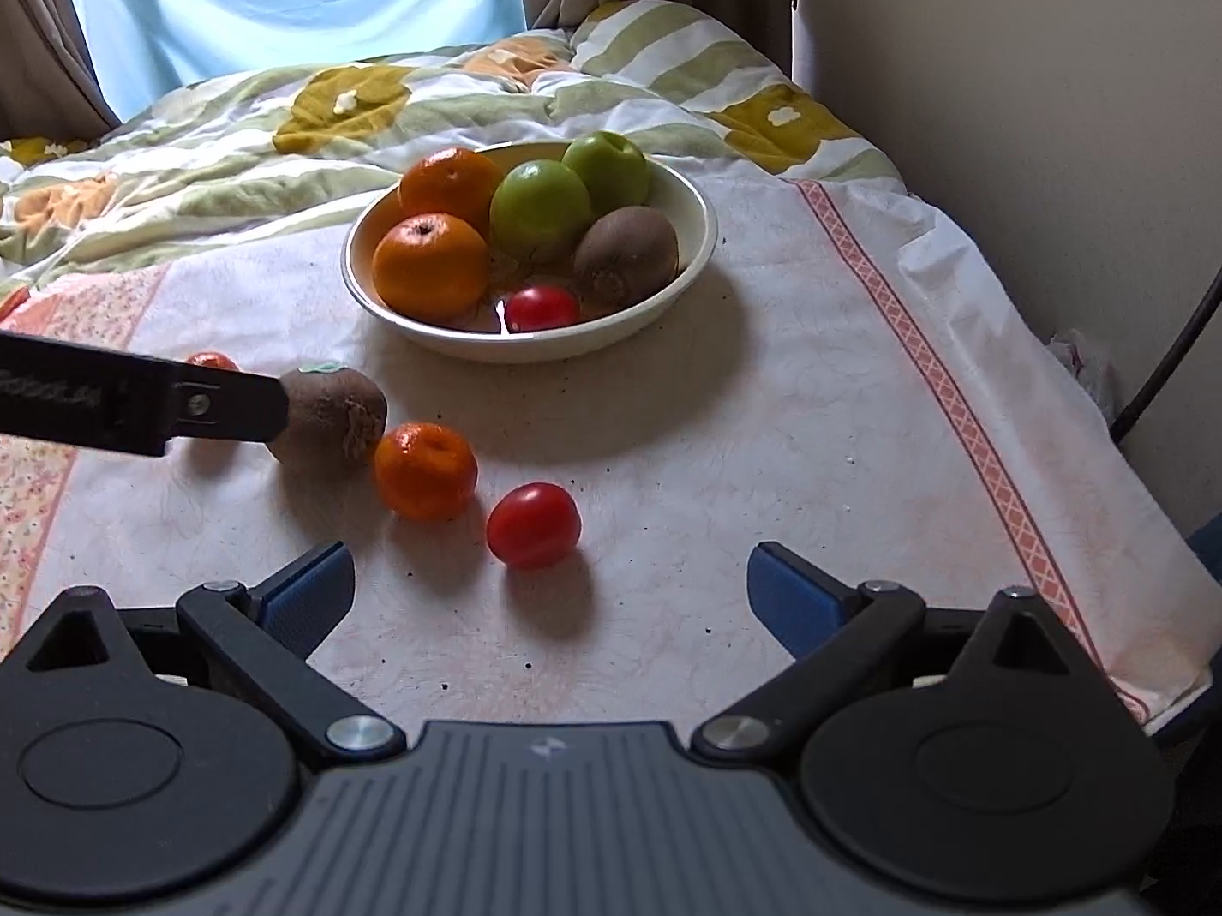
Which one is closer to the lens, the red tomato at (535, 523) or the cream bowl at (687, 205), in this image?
the red tomato
